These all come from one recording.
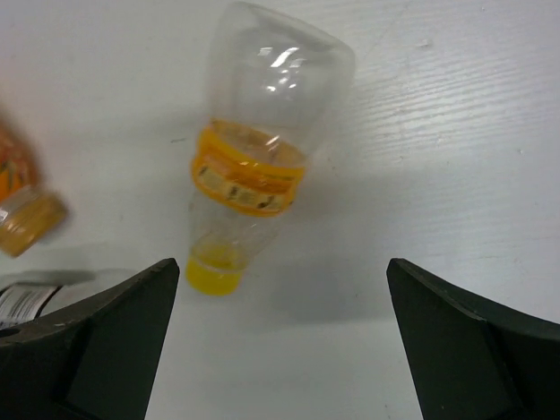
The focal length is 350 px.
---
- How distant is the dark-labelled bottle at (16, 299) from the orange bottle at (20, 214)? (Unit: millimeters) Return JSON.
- {"value_mm": 52}
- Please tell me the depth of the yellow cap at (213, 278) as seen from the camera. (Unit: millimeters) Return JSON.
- {"value_mm": 206}
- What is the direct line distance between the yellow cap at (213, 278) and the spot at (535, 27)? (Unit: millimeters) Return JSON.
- {"value_mm": 216}
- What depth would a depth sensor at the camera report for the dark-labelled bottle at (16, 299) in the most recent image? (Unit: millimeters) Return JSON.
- {"value_mm": 214}
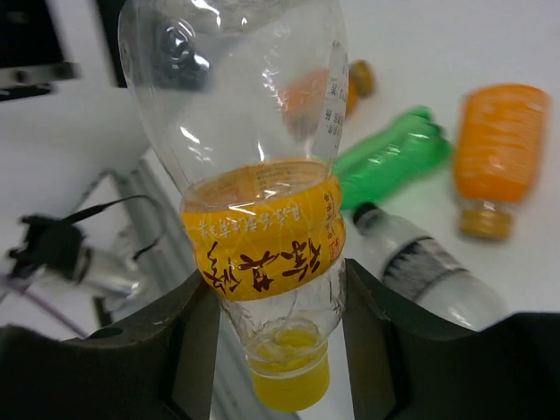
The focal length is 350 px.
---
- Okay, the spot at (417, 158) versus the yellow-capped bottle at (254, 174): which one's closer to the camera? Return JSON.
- {"value": "yellow-capped bottle at (254, 174)"}
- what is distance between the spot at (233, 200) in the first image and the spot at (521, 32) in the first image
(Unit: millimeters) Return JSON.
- {"value_mm": 169}
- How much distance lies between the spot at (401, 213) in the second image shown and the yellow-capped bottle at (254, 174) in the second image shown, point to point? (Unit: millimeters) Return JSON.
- {"value_mm": 271}
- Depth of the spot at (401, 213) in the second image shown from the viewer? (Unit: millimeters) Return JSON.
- {"value_mm": 350}
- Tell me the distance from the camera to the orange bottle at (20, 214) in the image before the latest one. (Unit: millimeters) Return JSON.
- {"value_mm": 214}
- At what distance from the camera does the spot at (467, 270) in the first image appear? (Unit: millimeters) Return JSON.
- {"value_mm": 207}
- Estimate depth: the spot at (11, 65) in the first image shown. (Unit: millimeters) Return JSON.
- {"value_mm": 225}
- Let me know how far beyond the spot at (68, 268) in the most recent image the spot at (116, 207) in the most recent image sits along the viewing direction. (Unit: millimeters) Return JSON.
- {"value_mm": 217}
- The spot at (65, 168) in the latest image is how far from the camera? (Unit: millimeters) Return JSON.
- {"value_mm": 764}
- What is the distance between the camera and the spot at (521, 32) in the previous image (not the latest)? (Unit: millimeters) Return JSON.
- {"value_mm": 177}
